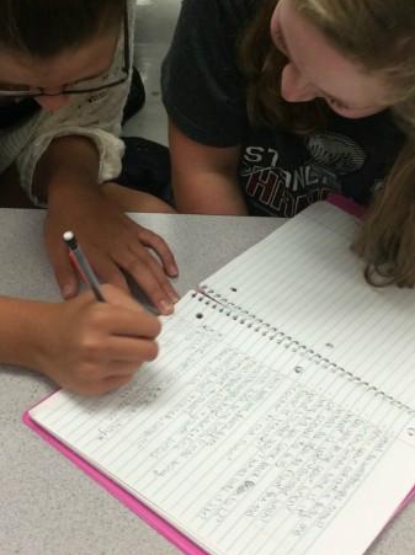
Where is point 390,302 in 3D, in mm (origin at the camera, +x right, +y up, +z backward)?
(194, -26, -868)

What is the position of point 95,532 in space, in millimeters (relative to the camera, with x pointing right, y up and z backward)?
(-88, -200, -659)

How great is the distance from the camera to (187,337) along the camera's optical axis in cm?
80

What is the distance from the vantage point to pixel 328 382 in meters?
0.77

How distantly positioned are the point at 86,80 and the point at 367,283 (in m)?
0.38

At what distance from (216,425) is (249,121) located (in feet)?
1.55

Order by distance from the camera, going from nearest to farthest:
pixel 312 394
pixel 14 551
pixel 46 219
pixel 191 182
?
pixel 14 551 → pixel 312 394 → pixel 46 219 → pixel 191 182

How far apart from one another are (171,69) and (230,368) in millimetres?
471

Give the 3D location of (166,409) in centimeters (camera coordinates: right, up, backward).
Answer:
(-4, -12, -74)

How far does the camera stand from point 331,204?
0.98 m

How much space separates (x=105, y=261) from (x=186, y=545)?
0.33 metres

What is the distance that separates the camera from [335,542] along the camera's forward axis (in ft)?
2.15

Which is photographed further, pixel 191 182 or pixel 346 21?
pixel 191 182

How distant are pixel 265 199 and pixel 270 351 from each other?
41cm

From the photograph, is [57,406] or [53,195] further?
[53,195]

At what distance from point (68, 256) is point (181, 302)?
130 mm

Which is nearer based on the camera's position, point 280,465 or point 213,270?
point 280,465

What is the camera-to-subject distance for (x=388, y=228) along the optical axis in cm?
88

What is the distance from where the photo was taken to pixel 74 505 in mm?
674

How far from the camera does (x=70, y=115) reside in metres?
1.07

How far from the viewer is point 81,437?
711 mm

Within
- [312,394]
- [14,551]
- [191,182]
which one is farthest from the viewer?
[191,182]

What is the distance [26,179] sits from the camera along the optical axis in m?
1.10
